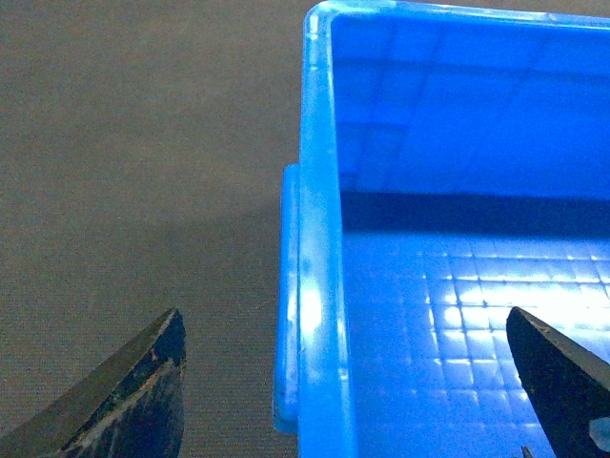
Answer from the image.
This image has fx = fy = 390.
Input: tcp to the blue bin along the approach axis, how far
Answer in millimeters.
Output: Approximately 249 mm.
Input: Right or left: which way to slide the gripper toward the blue bin?
Output: Right.
